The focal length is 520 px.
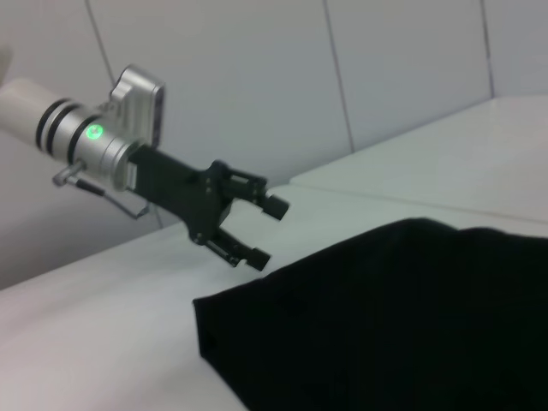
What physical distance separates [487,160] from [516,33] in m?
0.470

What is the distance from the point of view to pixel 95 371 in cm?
42.2

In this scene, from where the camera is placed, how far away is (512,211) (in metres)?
0.531

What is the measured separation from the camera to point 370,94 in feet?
3.251

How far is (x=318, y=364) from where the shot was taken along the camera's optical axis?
13.99 inches

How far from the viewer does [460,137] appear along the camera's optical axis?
89.8 cm

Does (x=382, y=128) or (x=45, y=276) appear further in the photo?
(x=382, y=128)

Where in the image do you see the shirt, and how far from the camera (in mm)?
(394, 325), 378 mm

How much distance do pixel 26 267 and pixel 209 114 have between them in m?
0.359

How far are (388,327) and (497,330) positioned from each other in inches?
2.88

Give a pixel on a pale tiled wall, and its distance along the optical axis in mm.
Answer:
[258, 86], 877 mm

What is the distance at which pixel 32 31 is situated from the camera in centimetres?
71.0

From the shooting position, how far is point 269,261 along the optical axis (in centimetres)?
55.7

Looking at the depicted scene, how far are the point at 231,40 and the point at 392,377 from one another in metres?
0.654

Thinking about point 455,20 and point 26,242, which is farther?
point 455,20

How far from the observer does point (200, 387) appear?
14.32 inches

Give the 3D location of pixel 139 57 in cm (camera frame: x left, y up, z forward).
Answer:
(20.8, 22.3, 78.0)

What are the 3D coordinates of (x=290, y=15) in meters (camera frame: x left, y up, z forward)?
(-0.019, 0.323, 0.881)
